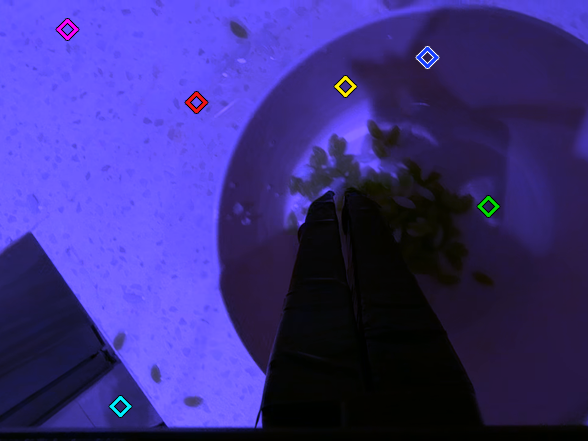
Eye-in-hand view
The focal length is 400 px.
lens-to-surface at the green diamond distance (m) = 0.138
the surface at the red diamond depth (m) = 0.151
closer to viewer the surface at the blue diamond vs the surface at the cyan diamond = surface at the blue diamond
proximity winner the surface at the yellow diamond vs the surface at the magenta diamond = surface at the yellow diamond
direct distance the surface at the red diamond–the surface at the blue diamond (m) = 0.084
